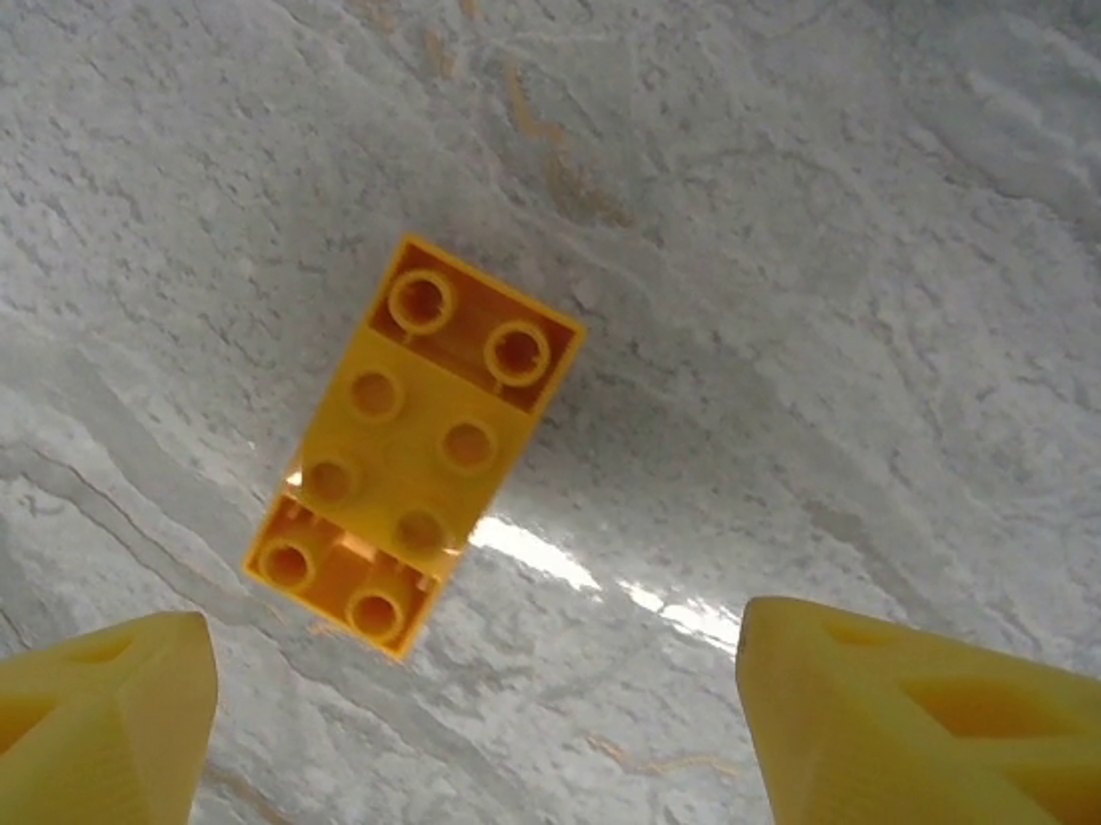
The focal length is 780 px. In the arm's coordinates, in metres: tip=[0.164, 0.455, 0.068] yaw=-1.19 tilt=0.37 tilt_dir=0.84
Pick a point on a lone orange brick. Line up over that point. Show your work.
Lone orange brick: at (414, 446)
Spot straight below the gripper: (519, 511)
Gap right in the picture ~ -0.014 m
Gap up in the picture ~ 0.017 m
Picture right, in the arm's axes = (cos(yaw), sin(yaw)) = (cos(-1.19), sin(-1.19)) = (0.372, -0.928)
Picture up, in the arm's axes = (-sin(yaw), cos(yaw)) = (0.928, 0.372)
Move = gap right * picture right + gap up * picture up = -0.014 * (0.372, -0.928) + 0.017 * (0.928, 0.372) = (0.011, 0.019) m
Target = tip + move = (0.164, 0.455) + (0.011, 0.019) = (0.175, 0.474) m
Length of the move = sqrt(0.011**2 + 0.019**2) = 0.022 m
Lined up to begin with (within 0.02 m)? 0.022 >= 0.02, so no
